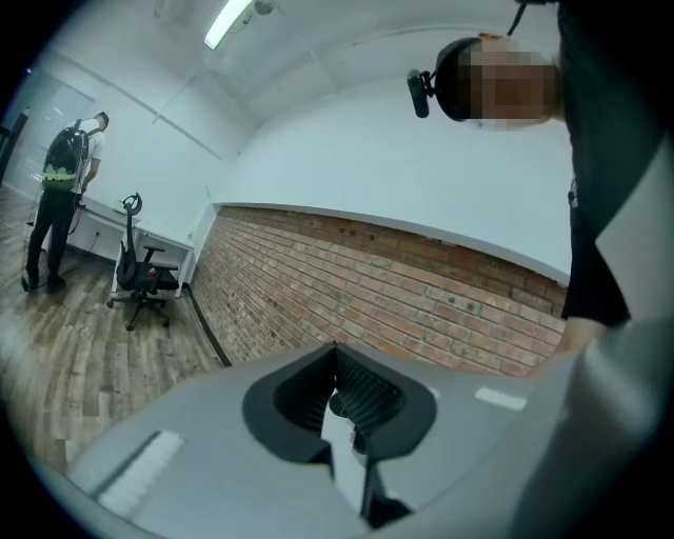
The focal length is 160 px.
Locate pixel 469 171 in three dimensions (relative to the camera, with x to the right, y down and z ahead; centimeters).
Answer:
(58.2, -43.0, 50.6)

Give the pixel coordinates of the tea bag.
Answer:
[343, 448]

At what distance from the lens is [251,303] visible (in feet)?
3.589

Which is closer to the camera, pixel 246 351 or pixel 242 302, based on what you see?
pixel 246 351

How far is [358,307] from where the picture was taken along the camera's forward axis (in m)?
0.735

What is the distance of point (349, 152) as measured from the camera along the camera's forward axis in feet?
2.797

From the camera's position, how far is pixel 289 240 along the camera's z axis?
107.3 cm

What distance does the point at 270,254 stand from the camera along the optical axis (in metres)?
1.135

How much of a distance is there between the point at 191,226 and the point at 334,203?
2.379m

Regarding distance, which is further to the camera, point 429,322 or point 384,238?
point 384,238

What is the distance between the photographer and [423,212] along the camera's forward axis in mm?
569

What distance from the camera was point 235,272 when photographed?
1311 mm

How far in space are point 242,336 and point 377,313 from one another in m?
1.014

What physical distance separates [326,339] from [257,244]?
96.2cm

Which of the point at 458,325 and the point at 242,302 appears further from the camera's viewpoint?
the point at 242,302

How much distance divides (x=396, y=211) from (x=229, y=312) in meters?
1.459

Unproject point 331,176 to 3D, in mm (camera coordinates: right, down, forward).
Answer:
(-26, -550, 861)

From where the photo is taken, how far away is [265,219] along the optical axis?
129.1 centimetres
